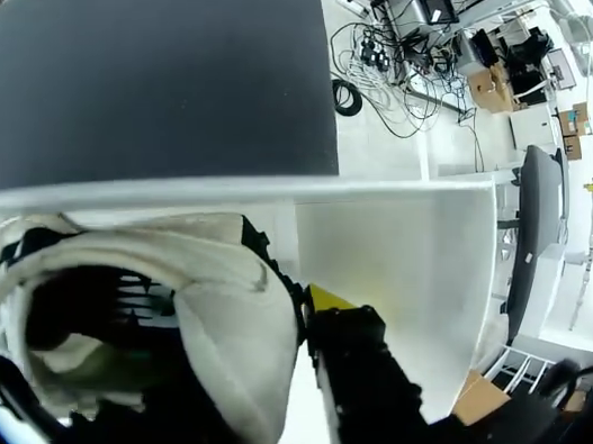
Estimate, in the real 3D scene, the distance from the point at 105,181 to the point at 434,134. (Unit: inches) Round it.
Approx. 65 in
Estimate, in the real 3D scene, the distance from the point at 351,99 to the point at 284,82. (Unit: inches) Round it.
Approx. 41 in
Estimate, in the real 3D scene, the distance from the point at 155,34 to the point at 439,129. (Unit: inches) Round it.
Approx. 65 in
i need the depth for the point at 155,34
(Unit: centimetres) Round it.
Approx. 13 cm
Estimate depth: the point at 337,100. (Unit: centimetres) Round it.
Approx. 102 cm
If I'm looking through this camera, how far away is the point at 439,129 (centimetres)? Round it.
Approx. 130 cm
